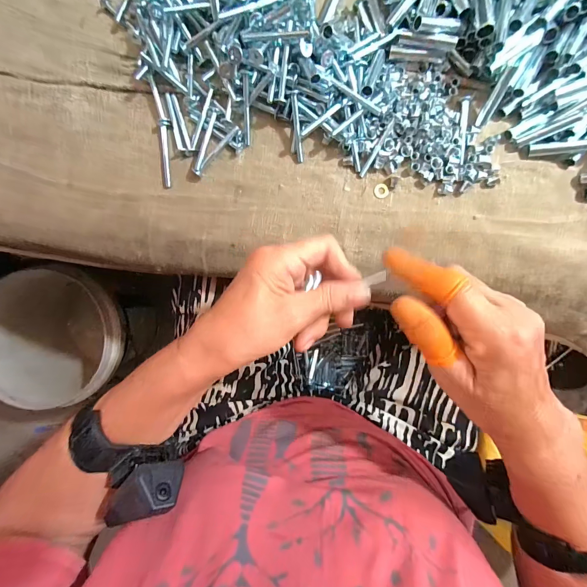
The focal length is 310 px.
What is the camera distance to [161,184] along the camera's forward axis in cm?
29.0

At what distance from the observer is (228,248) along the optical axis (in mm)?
290

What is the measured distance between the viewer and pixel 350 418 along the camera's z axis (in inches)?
14.86

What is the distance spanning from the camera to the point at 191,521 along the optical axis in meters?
0.25

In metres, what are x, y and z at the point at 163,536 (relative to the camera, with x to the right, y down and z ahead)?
(-0.096, 0.180, 0.241)

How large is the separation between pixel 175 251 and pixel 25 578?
0.821ft

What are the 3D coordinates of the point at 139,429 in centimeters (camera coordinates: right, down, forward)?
(-11.1, 9.8, 23.1)

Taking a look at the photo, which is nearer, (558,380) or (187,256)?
(187,256)

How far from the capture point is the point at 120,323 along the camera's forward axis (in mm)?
601

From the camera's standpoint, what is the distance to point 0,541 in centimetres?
22.2

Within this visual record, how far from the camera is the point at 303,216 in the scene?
283 mm

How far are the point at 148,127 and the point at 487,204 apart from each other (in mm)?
314

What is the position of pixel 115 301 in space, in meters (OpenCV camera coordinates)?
(-0.334, 0.014, 0.588)

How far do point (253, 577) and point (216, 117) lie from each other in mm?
348

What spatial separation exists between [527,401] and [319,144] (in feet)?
0.81

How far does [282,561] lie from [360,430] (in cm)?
16.4

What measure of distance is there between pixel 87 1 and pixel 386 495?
0.50 m

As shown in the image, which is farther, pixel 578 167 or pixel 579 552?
pixel 578 167

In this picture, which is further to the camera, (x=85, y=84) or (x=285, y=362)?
(x=285, y=362)

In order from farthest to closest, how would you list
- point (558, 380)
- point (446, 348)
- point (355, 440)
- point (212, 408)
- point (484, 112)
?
1. point (558, 380)
2. point (212, 408)
3. point (355, 440)
4. point (484, 112)
5. point (446, 348)

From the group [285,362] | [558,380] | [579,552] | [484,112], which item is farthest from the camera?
[558,380]

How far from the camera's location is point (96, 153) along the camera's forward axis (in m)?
0.29

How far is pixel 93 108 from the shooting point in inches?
11.08
